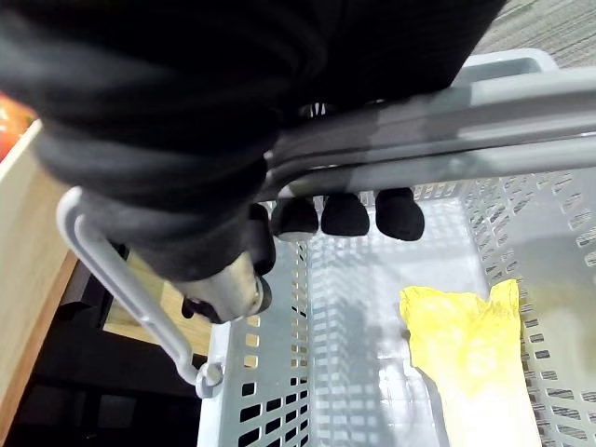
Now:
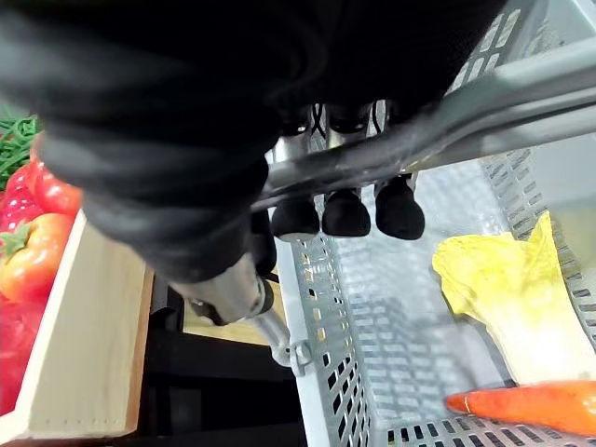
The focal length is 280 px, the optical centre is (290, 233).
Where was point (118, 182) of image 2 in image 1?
on the gripper
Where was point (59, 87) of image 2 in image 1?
on the gripper
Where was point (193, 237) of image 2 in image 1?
on the gripper
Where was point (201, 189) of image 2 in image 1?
on the gripper
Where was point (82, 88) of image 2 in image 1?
on the gripper
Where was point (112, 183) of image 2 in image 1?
on the gripper
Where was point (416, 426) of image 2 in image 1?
out of view
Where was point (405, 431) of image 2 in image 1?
out of view
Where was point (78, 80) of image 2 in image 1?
on the gripper
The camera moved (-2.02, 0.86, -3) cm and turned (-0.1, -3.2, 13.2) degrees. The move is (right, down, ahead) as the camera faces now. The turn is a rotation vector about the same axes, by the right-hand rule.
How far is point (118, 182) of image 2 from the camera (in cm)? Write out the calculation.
In image 1: it moves with the camera, so can't triangulate
Depth by eye ≈ 5.0 cm
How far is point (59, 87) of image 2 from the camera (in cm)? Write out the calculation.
In image 1: it moves with the camera, so can't triangulate
Depth by eye ≈ 3.9 cm
